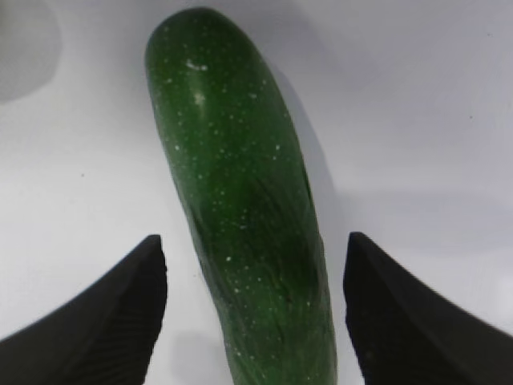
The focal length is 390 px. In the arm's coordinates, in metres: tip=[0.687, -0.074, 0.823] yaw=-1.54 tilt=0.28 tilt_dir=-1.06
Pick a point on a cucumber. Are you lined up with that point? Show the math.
Cucumber: at (241, 208)
Spot straight below the gripper: (254, 260)
Gap right in the image ≈ -0.004 m
Gap up in the image ≈ 0.018 m
Image right, in the arm's axes = (cos(yaw), sin(yaw)) = (cos(-1.54), sin(-1.54)) = (0.031, -1.000)
Image up, in the arm's axes = (-sin(yaw), cos(yaw)) = (1.000, 0.031)
Move = gap right × image right + gap up × image up = -0.004 × (0.031, -1.000) + 0.018 × (1.000, 0.031) = (0.018, 0.005) m
Target = tip + move = (0.687, -0.074) + (0.018, 0.005) = (0.705, -0.069) m
Length of the move = √(0.018² + 0.005²) = 0.019 m
Lined up (within 0.02 m)? 0.019 < 0.02, so yes
